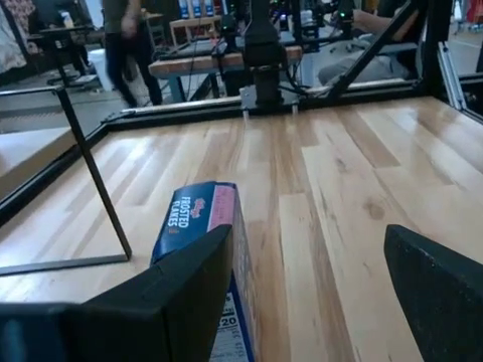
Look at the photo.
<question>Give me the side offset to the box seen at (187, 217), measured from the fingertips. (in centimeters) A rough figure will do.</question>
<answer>Close to 6 cm left.</answer>
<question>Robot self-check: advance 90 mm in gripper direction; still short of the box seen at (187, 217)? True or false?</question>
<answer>false</answer>
